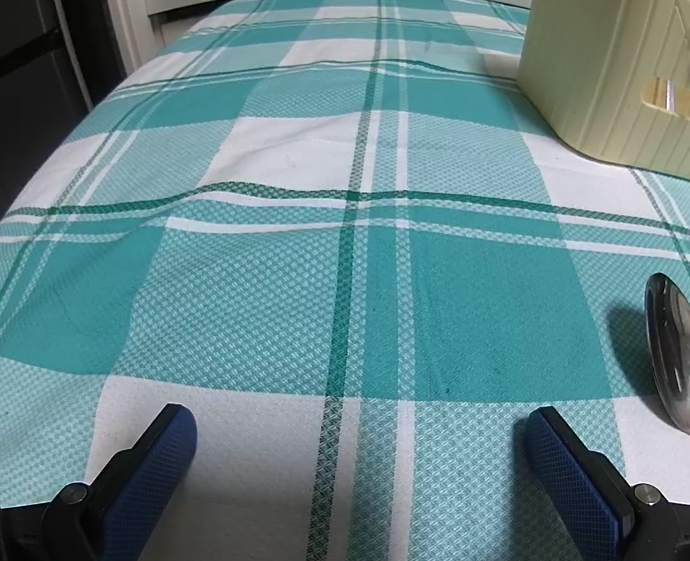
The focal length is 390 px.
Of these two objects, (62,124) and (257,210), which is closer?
(257,210)

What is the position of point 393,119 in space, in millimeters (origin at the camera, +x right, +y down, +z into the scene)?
(28, -95, 216)

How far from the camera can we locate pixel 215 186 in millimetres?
179

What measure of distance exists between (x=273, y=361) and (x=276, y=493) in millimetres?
42

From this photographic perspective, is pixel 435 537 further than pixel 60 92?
No

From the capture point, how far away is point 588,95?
17.7 cm

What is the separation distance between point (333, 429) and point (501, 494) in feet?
0.176

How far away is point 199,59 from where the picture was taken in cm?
31.8

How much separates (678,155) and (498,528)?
0.853ft

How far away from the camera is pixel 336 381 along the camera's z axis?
0.117 meters

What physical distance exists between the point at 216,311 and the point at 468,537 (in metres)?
0.110

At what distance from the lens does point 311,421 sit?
0.110 m

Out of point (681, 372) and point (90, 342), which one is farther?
point (90, 342)

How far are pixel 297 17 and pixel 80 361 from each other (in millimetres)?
455

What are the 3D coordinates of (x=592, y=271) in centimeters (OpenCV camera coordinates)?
(10.6, -0.5, 14.3)

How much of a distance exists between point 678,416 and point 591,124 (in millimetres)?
171

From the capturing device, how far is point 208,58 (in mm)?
316

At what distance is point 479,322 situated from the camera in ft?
0.426

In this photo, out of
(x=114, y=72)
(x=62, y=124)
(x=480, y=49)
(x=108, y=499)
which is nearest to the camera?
(x=108, y=499)

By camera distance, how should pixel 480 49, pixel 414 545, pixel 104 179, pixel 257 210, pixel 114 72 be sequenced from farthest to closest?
pixel 114 72 > pixel 480 49 > pixel 104 179 > pixel 257 210 > pixel 414 545

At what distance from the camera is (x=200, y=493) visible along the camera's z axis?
0.312 feet

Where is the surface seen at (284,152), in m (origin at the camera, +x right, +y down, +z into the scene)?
(-0.032, -0.067, 0.196)

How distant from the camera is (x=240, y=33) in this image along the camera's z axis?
1.206 feet
